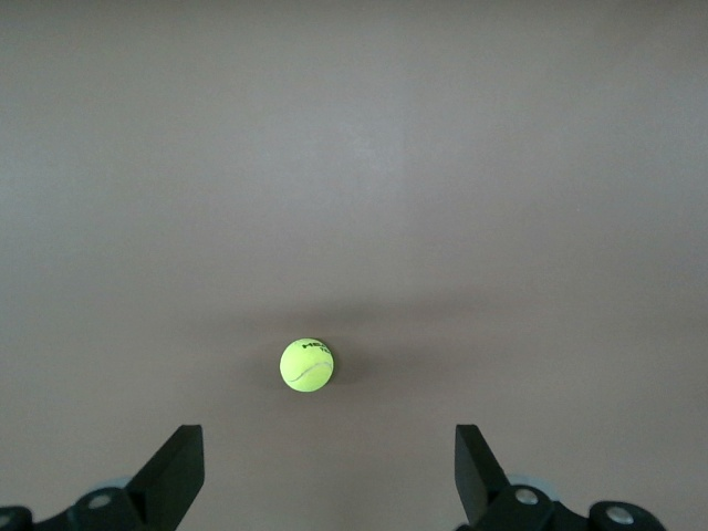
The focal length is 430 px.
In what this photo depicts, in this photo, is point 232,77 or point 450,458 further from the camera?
point 450,458

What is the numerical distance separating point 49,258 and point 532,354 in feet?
2.147

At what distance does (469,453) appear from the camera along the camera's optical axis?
0.129 meters

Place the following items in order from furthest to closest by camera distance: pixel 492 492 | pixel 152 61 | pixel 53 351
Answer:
1. pixel 53 351
2. pixel 152 61
3. pixel 492 492

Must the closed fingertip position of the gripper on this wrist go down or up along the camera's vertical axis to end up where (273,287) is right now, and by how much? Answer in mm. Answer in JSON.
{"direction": "up", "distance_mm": 40}

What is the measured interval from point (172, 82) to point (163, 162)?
98mm

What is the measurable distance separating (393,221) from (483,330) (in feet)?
0.623

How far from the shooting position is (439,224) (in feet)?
1.816

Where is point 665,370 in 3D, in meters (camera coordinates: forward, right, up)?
(0.587, 0.426, -0.138)

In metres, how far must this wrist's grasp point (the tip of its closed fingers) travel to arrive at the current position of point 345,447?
0.471

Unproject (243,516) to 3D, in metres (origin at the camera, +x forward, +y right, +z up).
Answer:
(0.610, -0.163, -0.353)

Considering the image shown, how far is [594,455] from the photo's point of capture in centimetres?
60.1

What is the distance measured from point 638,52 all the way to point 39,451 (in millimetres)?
952

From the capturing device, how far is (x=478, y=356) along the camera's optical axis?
0.579 meters

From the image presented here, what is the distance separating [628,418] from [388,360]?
35.0cm

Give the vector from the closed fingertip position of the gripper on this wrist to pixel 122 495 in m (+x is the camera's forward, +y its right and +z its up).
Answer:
(-0.056, -0.050, 0.005)

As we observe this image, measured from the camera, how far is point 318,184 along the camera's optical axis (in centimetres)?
54.5

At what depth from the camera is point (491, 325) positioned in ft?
1.881

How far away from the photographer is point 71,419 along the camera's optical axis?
587mm

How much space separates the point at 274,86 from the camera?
0.528m

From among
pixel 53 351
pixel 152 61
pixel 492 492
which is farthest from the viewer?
pixel 53 351

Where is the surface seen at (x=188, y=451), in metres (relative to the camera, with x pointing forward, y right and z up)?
(0.138, -0.055, -0.059)

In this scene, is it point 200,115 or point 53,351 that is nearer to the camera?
point 200,115

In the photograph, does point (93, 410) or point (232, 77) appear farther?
point (93, 410)

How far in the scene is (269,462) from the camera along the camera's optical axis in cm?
59.8

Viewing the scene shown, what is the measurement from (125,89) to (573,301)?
63.7 centimetres

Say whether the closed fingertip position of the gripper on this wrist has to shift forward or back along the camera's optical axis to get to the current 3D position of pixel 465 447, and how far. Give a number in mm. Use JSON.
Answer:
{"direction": "back", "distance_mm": 30}
